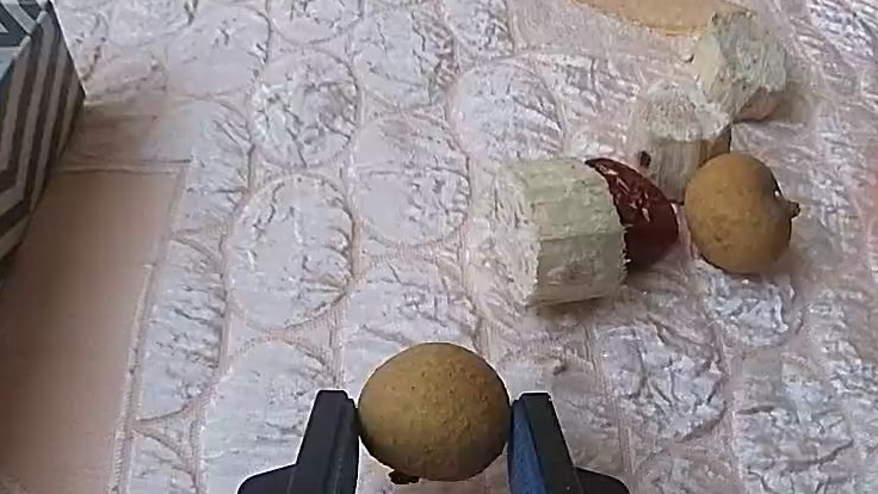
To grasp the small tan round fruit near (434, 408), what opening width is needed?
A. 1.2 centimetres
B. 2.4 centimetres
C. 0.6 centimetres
B
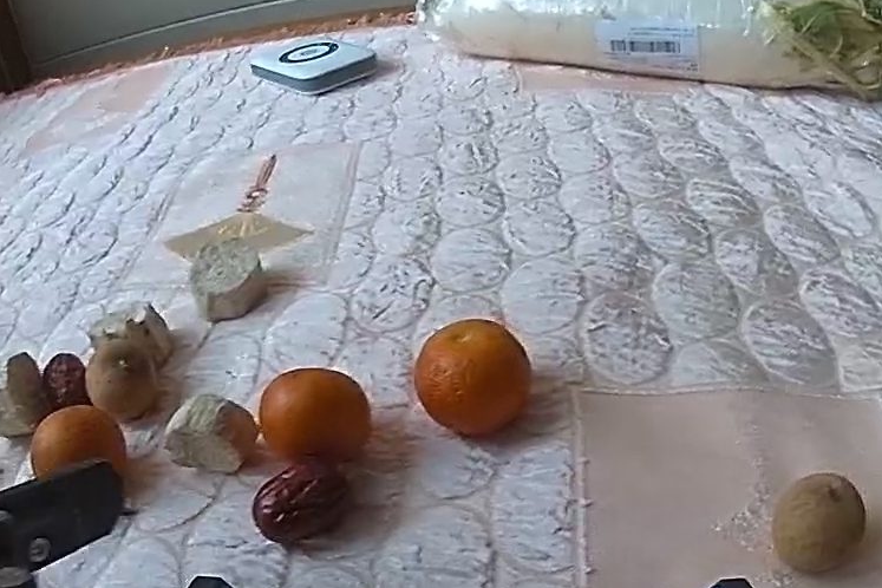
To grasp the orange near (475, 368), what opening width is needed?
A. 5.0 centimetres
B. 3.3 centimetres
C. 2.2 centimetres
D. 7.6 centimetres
B
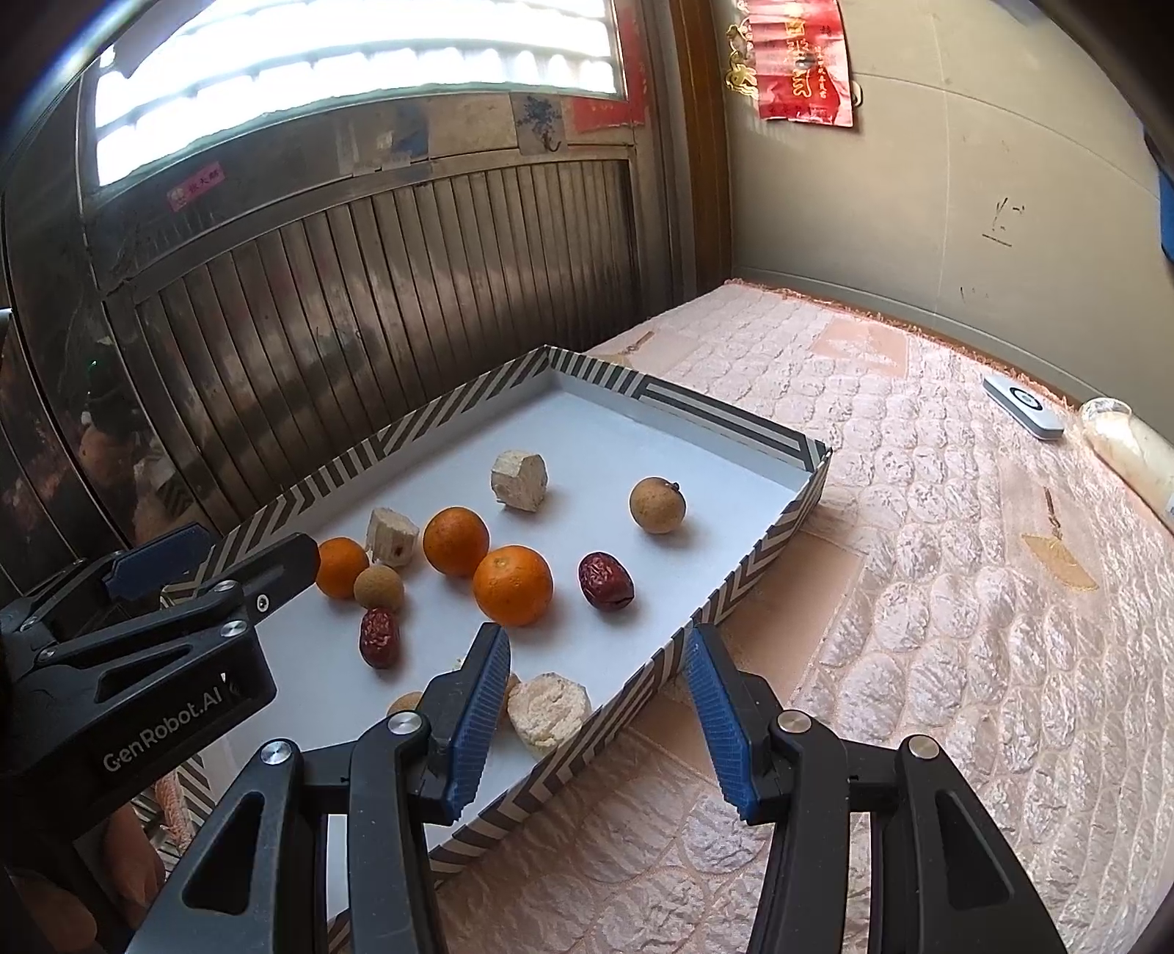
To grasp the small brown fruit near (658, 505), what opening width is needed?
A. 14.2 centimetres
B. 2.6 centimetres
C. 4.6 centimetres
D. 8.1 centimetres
B
